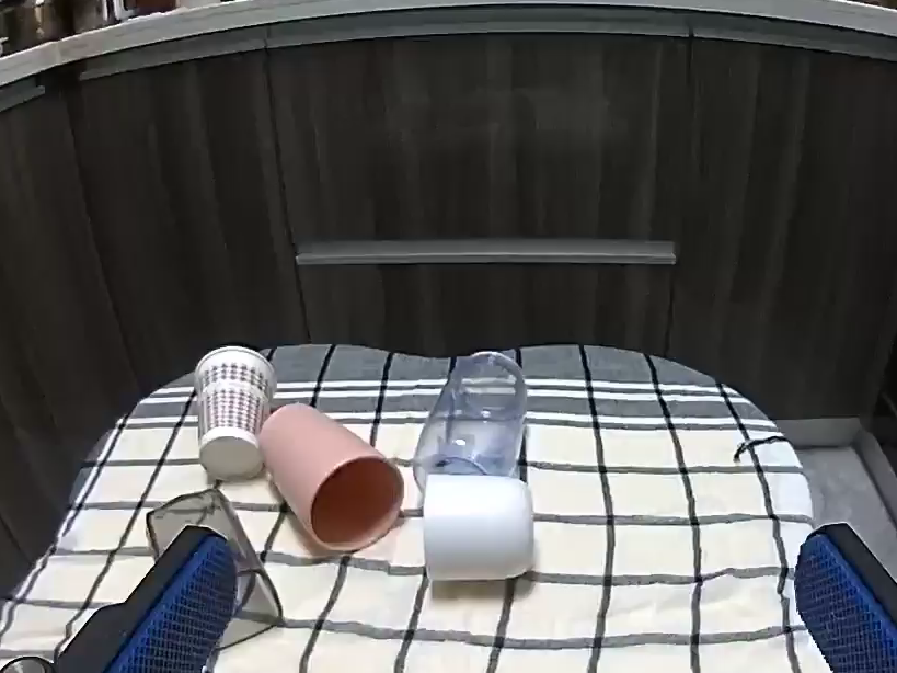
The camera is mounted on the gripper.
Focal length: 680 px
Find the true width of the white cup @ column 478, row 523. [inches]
Something like 2.6 in.
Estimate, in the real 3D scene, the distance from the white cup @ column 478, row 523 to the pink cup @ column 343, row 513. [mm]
Roughly 120 mm in a straight line.
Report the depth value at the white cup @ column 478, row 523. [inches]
Roughly 15.5 in.
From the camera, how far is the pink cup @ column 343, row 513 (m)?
Maybe 0.458 m.
